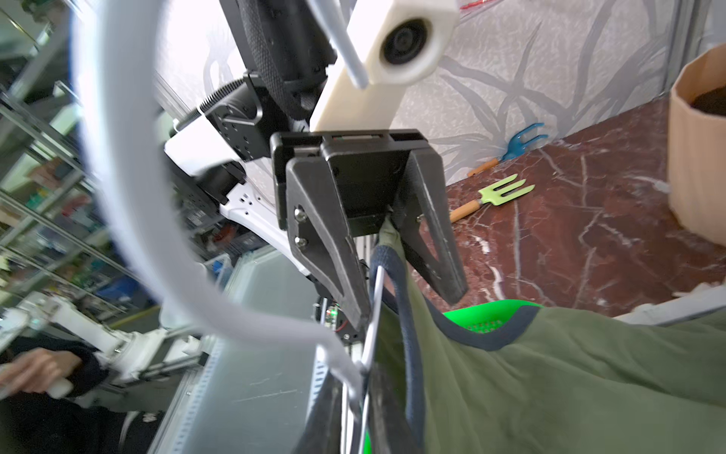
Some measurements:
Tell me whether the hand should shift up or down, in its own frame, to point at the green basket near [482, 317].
It's down in the gripper's frame.
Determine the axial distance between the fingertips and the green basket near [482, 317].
18.8 cm ahead.
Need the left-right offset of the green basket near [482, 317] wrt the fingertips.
It's 16.5 cm right.
